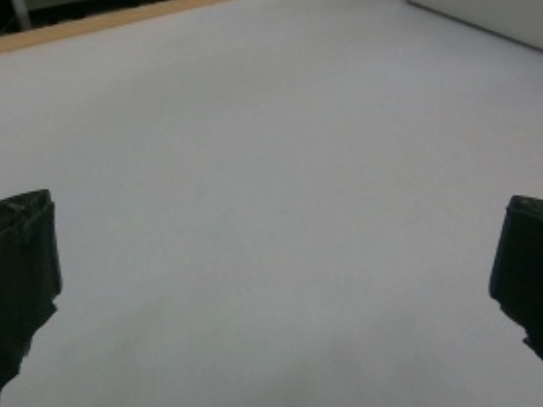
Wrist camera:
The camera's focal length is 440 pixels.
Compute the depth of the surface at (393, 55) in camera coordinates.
36.5 centimetres
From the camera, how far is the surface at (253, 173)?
24.5 centimetres
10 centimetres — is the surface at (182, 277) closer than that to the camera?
no
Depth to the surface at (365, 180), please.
24.5 centimetres
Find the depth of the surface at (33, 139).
26.1 centimetres
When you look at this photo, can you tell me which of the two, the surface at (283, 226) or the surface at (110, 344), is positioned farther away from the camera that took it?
the surface at (283, 226)
